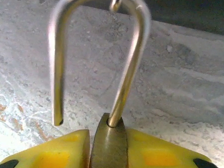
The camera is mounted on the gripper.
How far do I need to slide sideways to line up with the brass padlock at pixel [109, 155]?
2 millimeters right
